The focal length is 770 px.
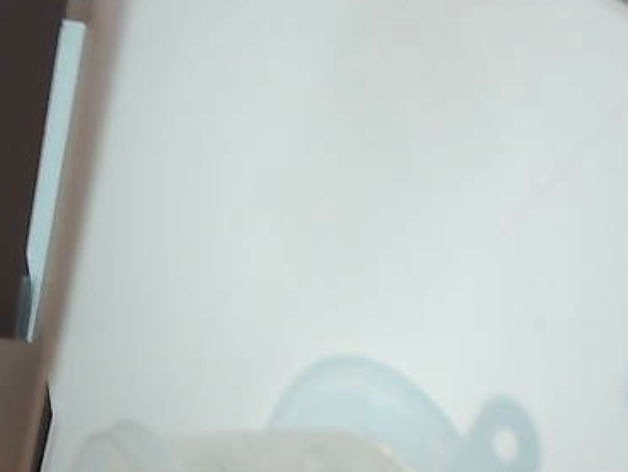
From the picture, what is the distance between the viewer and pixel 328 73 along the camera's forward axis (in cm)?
27.0

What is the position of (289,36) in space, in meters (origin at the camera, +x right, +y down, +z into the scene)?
(-0.010, -0.076, 0.299)

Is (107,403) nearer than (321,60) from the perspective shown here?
No

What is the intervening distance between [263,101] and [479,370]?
16.4cm

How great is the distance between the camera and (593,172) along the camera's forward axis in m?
0.17

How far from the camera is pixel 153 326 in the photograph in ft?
1.42

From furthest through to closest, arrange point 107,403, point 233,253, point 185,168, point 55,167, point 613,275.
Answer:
1. point 55,167
2. point 107,403
3. point 185,168
4. point 233,253
5. point 613,275

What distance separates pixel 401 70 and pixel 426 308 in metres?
0.07

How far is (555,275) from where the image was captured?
0.567ft

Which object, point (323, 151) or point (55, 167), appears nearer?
point (323, 151)

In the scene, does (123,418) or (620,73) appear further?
(123,418)

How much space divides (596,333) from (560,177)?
3.5cm

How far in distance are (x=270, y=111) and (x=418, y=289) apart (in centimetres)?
12.2

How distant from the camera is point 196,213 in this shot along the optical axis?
37.9cm

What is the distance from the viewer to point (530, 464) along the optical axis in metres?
0.18

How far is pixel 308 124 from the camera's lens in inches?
11.03

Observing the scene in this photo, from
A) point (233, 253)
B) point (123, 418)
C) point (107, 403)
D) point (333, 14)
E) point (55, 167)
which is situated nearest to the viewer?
point (333, 14)

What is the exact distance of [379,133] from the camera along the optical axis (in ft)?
0.78

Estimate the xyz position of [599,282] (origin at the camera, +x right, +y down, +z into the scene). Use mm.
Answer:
(58, 10, 162)

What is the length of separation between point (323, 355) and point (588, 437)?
0.11m

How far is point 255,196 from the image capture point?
318mm

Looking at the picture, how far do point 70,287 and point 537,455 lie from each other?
1.734 feet

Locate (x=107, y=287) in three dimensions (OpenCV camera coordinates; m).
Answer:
(-0.143, 0.036, 0.528)
